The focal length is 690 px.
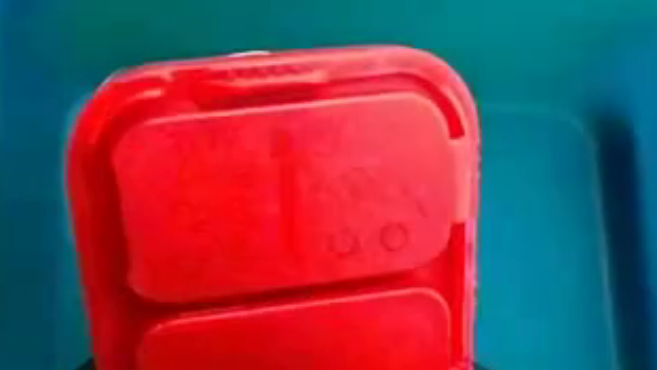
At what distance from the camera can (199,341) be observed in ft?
0.246

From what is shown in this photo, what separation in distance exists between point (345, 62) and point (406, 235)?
0.80 inches

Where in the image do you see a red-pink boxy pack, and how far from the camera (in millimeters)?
(275, 305), 77 millimeters

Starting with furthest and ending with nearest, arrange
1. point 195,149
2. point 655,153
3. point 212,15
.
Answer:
point 655,153 > point 212,15 > point 195,149

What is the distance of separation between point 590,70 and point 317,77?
0.179 metres

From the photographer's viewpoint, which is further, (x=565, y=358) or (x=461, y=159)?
(x=565, y=358)

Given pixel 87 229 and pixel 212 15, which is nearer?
pixel 87 229

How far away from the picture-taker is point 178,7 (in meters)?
0.174

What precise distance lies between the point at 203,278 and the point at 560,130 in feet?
0.659

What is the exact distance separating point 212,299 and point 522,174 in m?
0.185

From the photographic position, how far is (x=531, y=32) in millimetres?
211

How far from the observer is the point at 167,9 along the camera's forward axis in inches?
6.85

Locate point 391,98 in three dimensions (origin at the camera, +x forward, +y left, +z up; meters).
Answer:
(0.077, -0.006, 0.009)

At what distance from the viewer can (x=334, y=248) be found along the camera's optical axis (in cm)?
7.7

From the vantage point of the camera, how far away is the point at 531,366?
0.223m

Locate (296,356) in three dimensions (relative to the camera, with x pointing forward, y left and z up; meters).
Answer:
(0.078, 0.004, -0.020)

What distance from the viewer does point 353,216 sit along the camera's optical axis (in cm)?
7.7

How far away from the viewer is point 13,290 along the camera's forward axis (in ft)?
0.429
